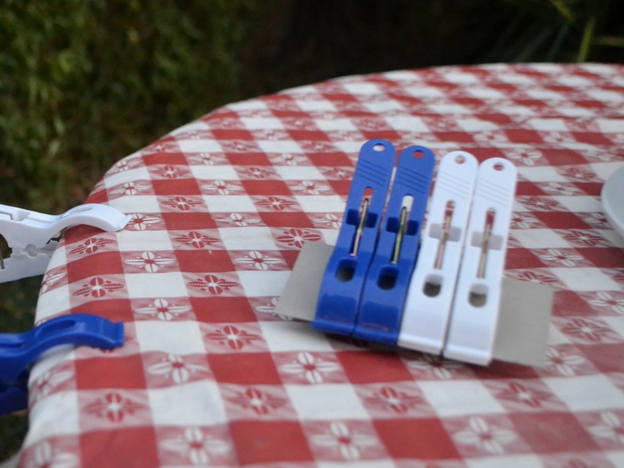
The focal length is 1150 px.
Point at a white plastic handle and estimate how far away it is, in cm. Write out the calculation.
Location: (438, 256)
Opposite edges: (420, 350), (462, 151)
Apparent size = sqrt((462 - 420)^2 + (350 - 151)^2) = 203 px
Physical size: about 10.5 cm
Distance = focal length * physical size / apparent size = 1150 * 10.5 / 203 = 59.5 cm
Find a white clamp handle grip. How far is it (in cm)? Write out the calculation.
Location: (482, 265)
Opposite edges: (468, 362), (500, 158)
Apparent size = sqrt((500 - 468)^2 + (362 - 158)^2) = 206 px
Physical size: about 10.7 cm
Distance = focal length * physical size / apparent size = 1150 * 10.7 / 206 = 59.7 cm
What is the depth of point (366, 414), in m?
0.545
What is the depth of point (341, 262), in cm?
60.6
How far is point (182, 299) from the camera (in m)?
0.617
